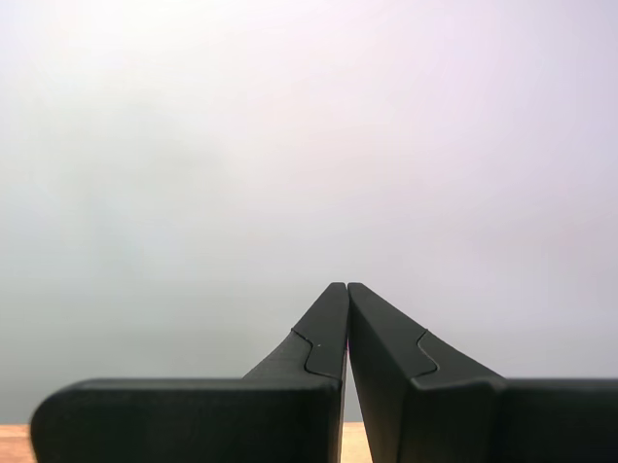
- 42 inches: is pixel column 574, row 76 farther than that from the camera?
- no
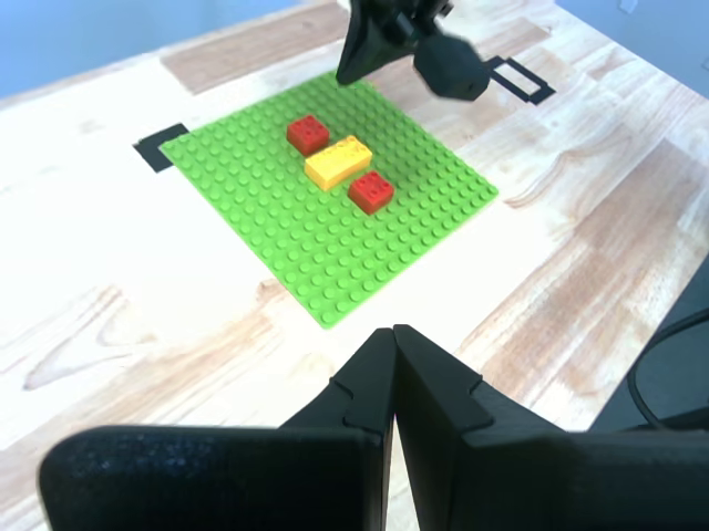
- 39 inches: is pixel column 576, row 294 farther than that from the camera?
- no
